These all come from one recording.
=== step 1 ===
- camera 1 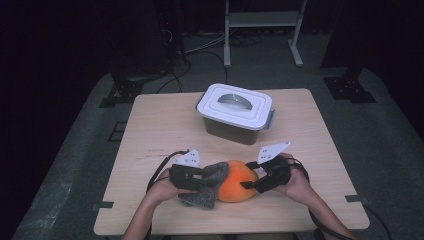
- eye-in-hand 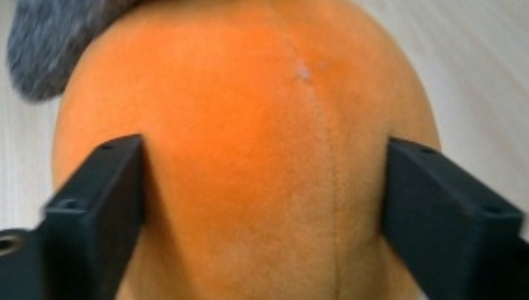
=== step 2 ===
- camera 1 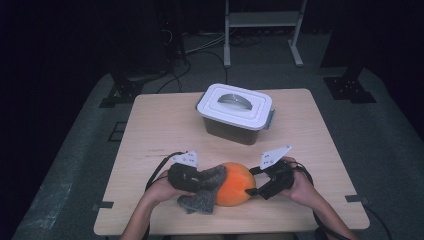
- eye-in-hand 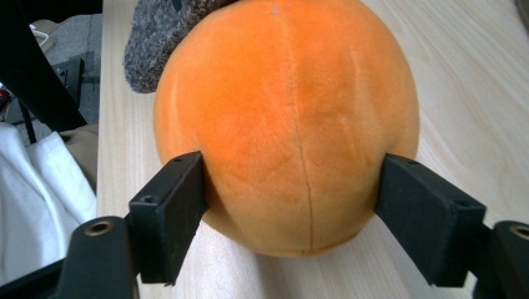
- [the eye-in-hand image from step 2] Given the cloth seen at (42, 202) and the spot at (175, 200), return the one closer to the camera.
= spot at (175, 200)
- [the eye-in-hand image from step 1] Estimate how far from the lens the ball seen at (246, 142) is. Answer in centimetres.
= 8.2
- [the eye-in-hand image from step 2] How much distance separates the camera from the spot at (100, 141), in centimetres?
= 20.6
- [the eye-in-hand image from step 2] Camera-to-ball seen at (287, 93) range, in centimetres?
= 7.8
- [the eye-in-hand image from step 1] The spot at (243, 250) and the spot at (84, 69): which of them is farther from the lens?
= spot at (84, 69)
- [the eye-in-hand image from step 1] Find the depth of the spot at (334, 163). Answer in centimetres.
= 8.3
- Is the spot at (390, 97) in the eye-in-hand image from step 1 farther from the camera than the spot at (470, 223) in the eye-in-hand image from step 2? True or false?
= true
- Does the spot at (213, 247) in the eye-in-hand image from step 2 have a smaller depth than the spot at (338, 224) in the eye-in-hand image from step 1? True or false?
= false
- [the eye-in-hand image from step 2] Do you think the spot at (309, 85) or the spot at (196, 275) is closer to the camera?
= spot at (309, 85)
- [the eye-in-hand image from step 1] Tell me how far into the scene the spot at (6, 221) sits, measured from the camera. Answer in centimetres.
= 18.1
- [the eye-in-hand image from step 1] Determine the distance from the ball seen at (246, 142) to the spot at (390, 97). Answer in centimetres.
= 3.8
